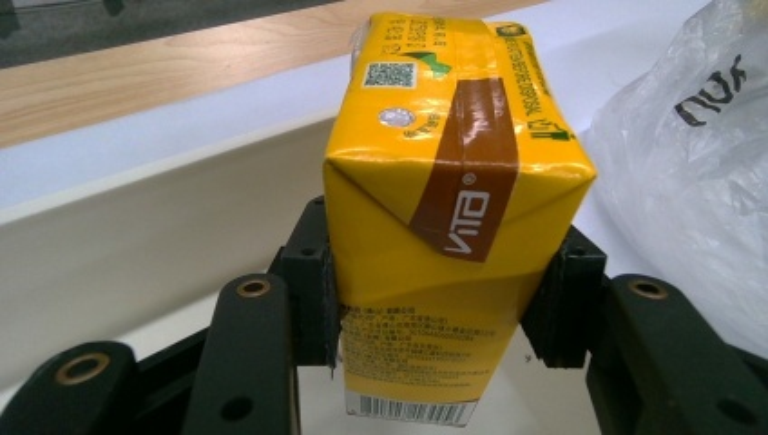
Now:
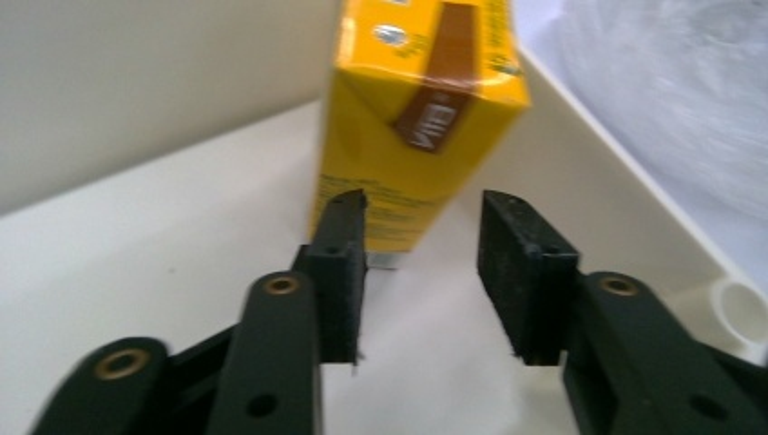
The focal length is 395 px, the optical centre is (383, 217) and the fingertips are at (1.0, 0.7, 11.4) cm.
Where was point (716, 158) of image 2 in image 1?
[755, 319]
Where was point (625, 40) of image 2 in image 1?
[660, 190]
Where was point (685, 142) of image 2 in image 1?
[722, 297]
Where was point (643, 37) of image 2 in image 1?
[679, 192]
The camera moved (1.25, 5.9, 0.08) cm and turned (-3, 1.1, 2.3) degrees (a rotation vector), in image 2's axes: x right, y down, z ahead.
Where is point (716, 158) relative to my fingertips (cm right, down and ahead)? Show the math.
Match in image 1: (755, 319)
Lens distortion: small
With the camera's turn undone = (755, 319) rotated by (3, -1.1, -2.3) degrees = (740, 281)
Parallax in y = 281 − 158 = 123 px
Pixels from centre = 281 − 217 = 64 px
Depth = (focal length × move down − pixels from centre × move ahead) / parallax = (395 × 5.9 − 64 × 0.08) / 123 = (2330.5 − 5.12) / 123 = 2325.38 / 123 = 18.9 cm
Right of the camera ≈ 16.1 cm
Down from the camera ≈ -2.9 cm
From the fingertips = (right, down, depth) − fingertips = (16.1, -2.9, 18.9) − (1.0, 0.7, 11.4) = (15.1, -3.6, 7.5) cm
Between the fingers? no
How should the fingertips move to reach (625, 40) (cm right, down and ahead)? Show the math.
Match in image 1: (660, 190)
Lens distortion: small
With the camera's turn undone = (660, 190) rotated by (3, -1.1, -2.3) degrees = (649, 159)
Parallax in y = 159 − 40 = 119 px
Pixels from centre = 159 − 217 = -58 px
Depth = (focal length × move down − pixels from centre × move ahead) / parallax = (395 × 5.9 − (-58) × 0.08) / 119 = (2330.5 − (-4.64)) / 119 = 2335.14 / 119 = 19.6 cm
Right of the camera ≈ 12.2 cm
Down from the camera ≈ -8.9 cm
From the fingertips = (right, down, depth) − fingertips = (12.2, -8.9, 19.6) − (1.0, 0.7, 11.4) = (11.2, -9.6, 8.2) cm
Between the fingers? no
